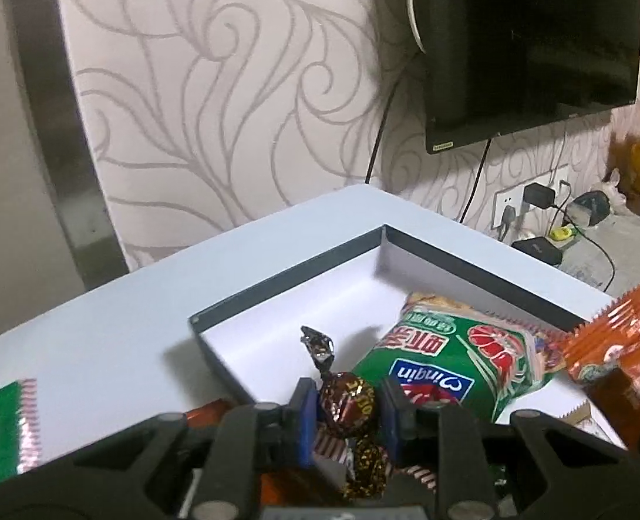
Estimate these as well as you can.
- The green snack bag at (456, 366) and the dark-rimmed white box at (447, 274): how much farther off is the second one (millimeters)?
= 145
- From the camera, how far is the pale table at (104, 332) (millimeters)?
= 329
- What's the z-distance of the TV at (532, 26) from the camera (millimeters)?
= 631
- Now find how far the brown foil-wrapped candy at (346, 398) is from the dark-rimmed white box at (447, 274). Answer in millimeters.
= 188
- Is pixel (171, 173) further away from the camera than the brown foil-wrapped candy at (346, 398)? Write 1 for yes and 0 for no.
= 1
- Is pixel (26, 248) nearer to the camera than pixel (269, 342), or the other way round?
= pixel (269, 342)
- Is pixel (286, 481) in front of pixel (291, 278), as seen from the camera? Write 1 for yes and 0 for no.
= 1
